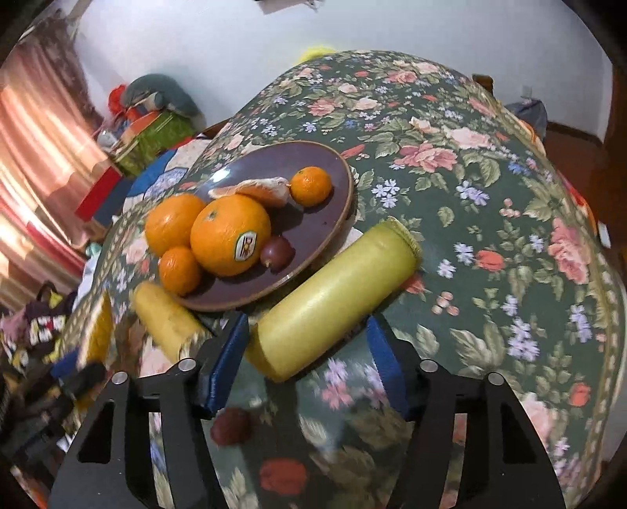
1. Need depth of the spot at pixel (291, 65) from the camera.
I'd say 103.9cm.
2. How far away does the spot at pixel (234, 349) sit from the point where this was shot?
9.2cm.
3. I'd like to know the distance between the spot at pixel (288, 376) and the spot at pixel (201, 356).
Around 5.0cm.
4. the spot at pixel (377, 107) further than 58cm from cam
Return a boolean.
false
